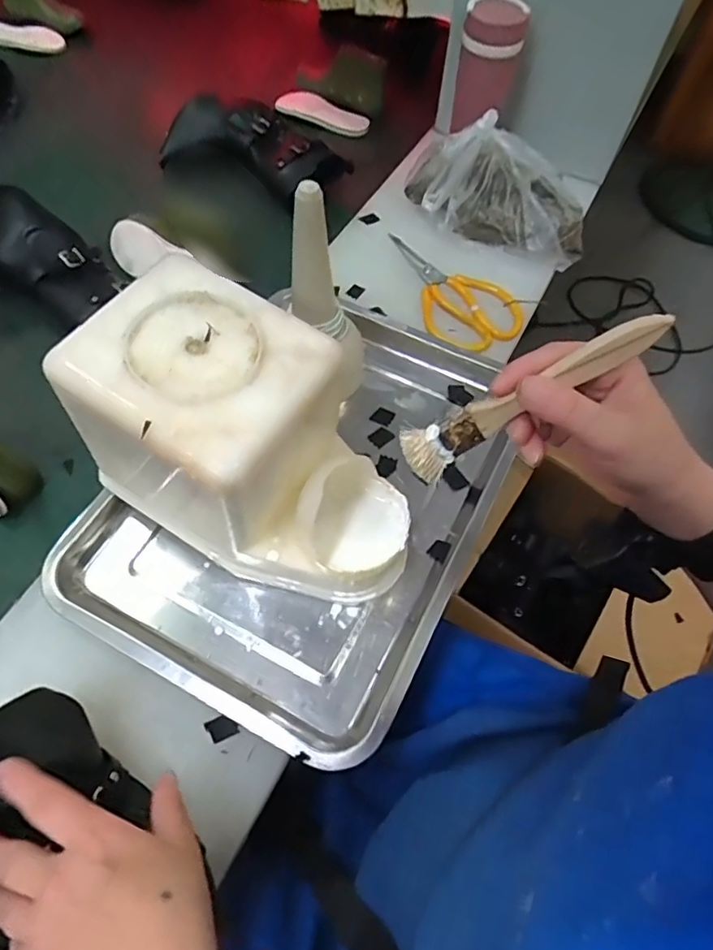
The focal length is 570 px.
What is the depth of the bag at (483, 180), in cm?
65.0
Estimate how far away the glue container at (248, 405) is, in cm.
41.5
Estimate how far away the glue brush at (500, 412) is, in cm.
29.2
